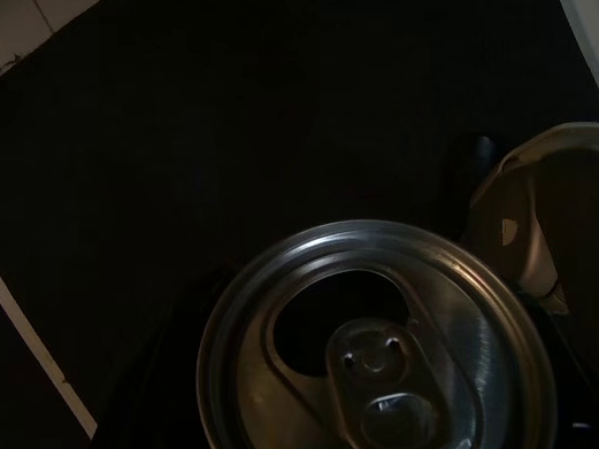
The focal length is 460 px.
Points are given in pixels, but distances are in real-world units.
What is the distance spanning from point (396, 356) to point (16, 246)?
80.3 centimetres

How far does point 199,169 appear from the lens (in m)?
0.63

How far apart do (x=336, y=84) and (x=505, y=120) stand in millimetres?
208

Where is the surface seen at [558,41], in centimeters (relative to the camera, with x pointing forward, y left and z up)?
(51.9, -29.8, 21.1)

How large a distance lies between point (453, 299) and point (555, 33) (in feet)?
1.87

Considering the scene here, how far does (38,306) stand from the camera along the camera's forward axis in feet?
2.47

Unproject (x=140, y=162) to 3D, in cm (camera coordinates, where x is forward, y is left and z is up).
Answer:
(64.9, 21.9, 8.6)

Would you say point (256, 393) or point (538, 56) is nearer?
point (256, 393)

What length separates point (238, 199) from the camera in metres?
0.63

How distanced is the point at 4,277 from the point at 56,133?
0.27 m

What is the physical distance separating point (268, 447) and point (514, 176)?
390mm

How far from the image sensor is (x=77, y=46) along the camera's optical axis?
630 millimetres

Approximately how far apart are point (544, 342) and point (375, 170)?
52.4 centimetres

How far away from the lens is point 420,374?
67 mm

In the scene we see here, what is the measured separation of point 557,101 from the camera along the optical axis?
529 mm

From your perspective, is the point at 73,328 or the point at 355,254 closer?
the point at 355,254

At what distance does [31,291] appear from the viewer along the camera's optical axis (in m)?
0.75

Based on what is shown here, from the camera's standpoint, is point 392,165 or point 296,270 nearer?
point 296,270

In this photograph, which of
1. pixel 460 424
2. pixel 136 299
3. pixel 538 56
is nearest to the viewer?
pixel 460 424

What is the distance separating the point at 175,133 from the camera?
628 millimetres

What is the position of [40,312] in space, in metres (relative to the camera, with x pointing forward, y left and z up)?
(0.756, 0.420, -0.144)

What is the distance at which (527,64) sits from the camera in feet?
1.73

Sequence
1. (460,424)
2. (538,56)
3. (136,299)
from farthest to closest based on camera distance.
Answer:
(136,299) → (538,56) → (460,424)
